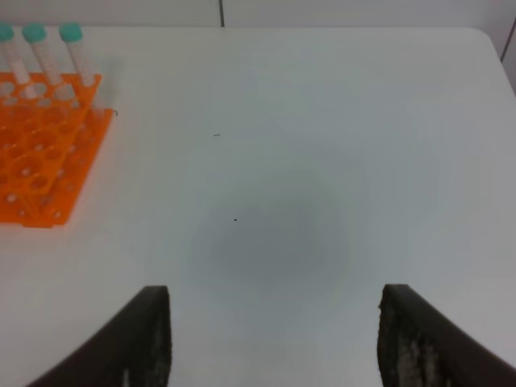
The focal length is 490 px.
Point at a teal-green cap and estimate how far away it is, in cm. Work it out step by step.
Location: (70, 31)
Edge pixels: (60, 35), (81, 30)
Size in pixels = √((81 − 60)² + (35 − 30)²) = 22 px
Actual size ≈ 2.0 cm
Depth = focal length × actual size / size in pixels = 490 × 2.0 / 22 = 44.5 cm
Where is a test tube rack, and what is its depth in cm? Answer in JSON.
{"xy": [51, 136], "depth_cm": 46.0}
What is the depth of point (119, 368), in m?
0.085
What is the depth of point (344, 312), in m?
0.400
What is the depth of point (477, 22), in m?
0.665
